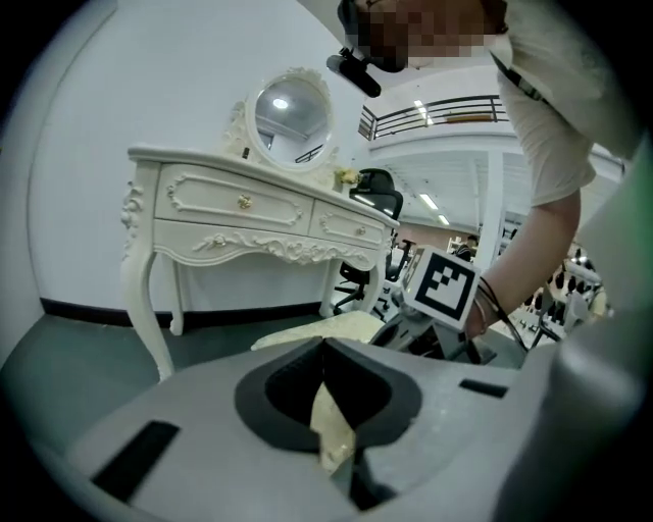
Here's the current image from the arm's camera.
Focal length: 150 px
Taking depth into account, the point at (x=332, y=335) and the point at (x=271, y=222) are 12 inches apart.
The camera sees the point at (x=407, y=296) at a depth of 5 inches.
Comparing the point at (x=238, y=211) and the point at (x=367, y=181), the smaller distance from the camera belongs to the point at (x=238, y=211).
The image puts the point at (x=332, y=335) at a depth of 12 inches.
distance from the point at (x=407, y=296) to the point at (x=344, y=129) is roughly 45 inches
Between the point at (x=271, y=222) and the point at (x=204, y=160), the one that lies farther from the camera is the point at (x=271, y=222).
